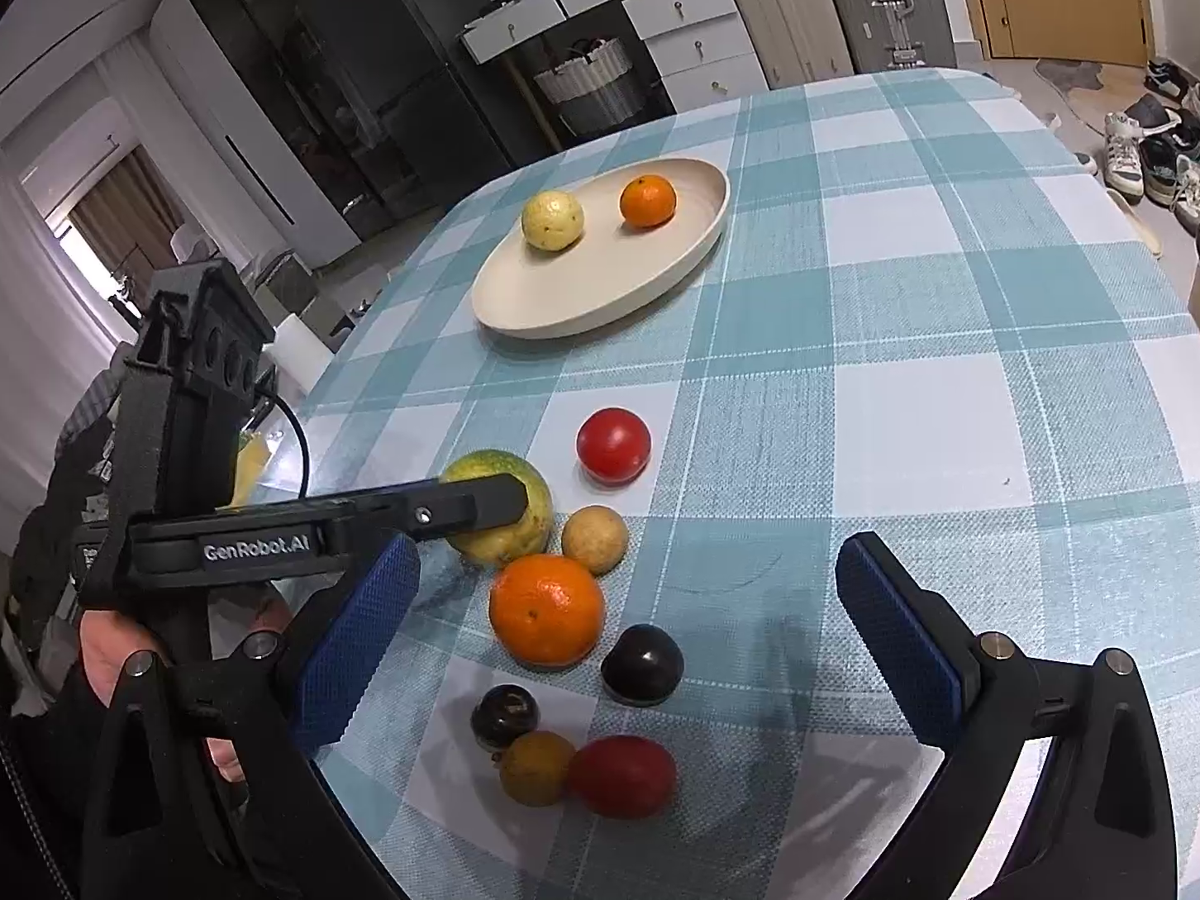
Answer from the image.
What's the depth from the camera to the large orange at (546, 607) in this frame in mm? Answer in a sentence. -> The large orange at (546, 607) is at a depth of 157 millimetres.
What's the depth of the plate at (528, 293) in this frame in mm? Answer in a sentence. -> The plate at (528, 293) is at a depth of 367 millimetres.
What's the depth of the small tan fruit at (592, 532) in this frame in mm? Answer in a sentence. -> The small tan fruit at (592, 532) is at a depth of 183 millimetres.
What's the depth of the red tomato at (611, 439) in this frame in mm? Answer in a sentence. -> The red tomato at (611, 439) is at a depth of 205 millimetres.
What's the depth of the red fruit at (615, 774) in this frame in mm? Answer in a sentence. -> The red fruit at (615, 774) is at a depth of 117 millimetres.
